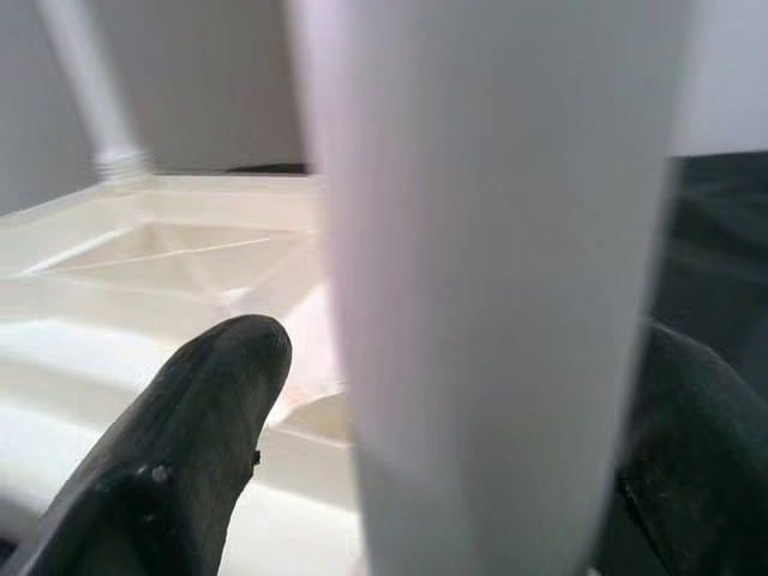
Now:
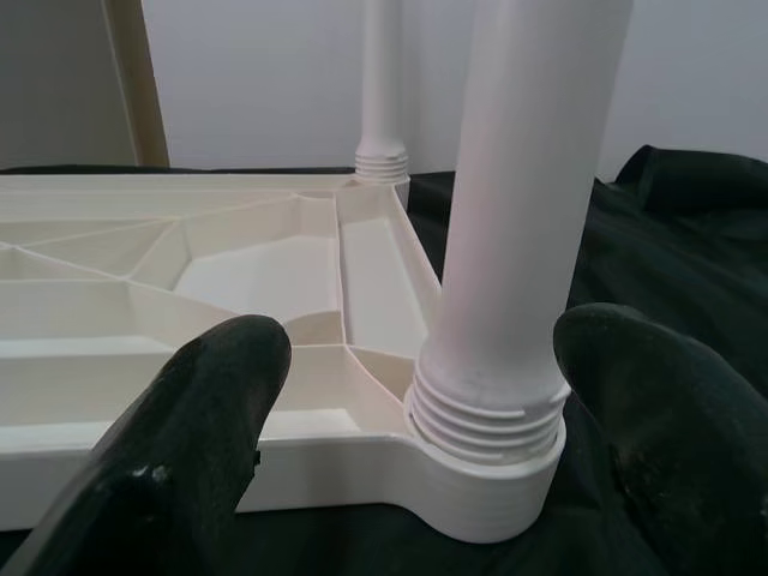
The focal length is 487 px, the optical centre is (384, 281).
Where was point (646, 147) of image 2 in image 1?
out of view
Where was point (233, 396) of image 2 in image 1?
on the gripper
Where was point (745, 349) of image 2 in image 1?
out of view
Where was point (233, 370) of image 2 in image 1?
on the gripper
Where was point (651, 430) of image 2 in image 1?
on the gripper
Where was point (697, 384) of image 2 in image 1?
on the gripper
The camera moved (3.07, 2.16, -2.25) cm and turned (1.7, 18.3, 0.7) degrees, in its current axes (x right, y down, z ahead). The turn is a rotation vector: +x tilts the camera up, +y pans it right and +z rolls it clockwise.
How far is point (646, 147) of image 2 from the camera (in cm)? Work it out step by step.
Same point in image 1: out of view, so can't triangulate
Depth ≈ 47.7 cm
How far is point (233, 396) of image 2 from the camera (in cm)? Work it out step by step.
Same point in image 1: it moves with the camera, so can't triangulate
Depth ≈ 7.1 cm
